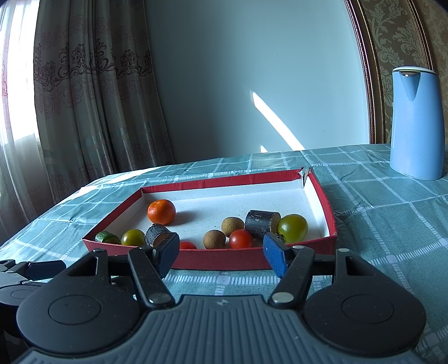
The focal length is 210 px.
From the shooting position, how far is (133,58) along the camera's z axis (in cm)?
105.5

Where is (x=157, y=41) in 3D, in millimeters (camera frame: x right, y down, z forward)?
(-435, -976, 1117)

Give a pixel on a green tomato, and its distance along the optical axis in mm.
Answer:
[292, 228], 210 mm

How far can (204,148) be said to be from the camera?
1.304m

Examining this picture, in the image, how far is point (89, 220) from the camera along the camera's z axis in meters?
0.373

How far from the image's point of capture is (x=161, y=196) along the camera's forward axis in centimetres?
39.8

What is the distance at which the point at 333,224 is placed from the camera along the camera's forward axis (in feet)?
0.614

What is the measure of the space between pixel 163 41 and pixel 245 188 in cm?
128.9

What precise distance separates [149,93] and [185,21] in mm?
544

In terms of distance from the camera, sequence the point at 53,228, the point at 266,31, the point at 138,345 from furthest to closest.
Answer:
the point at 266,31 → the point at 53,228 → the point at 138,345

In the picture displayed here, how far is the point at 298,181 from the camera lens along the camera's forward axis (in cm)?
34.3

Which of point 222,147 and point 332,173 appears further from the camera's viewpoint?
point 222,147

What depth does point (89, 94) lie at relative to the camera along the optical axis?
2.627 ft

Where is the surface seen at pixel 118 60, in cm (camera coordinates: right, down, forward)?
(-64.1, -78.5, 100.3)

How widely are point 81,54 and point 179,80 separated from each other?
64.5cm

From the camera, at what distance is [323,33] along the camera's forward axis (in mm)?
729

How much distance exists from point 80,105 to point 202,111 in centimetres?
70.5

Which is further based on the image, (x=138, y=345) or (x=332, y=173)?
(x=332, y=173)
